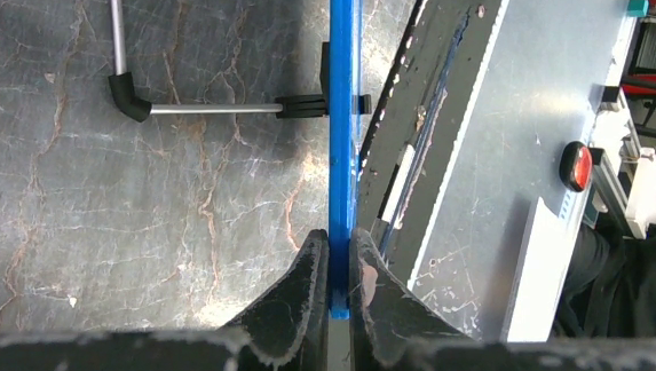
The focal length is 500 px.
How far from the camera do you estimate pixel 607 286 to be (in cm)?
97.1

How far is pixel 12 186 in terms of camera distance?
217 millimetres

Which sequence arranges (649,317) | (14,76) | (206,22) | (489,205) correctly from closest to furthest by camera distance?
(14,76)
(206,22)
(489,205)
(649,317)

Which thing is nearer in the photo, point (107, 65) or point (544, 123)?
point (107, 65)

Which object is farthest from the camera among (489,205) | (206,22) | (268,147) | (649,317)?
(649,317)

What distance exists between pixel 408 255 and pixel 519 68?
0.270m

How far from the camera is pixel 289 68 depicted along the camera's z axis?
31.6 centimetres

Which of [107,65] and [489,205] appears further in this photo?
[489,205]

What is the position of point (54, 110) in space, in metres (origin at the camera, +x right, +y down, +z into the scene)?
(-0.122, -0.034, 0.224)

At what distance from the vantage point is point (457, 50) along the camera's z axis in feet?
1.502

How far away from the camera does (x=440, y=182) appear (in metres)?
0.469

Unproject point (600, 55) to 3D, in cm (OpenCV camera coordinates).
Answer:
(43.7, -20.8, 77.2)

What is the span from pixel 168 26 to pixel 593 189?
0.848 m

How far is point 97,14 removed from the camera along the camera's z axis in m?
0.230

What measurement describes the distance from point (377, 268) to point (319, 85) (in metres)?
0.243

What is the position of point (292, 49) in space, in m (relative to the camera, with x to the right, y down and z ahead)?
(-0.022, -0.086, 0.316)

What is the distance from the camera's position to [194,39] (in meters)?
0.266

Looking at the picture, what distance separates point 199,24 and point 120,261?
0.131m

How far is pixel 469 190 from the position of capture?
0.515 m

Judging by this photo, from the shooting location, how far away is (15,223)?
221 millimetres

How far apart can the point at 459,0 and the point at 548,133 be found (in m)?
0.290

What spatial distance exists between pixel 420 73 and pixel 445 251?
0.183 meters
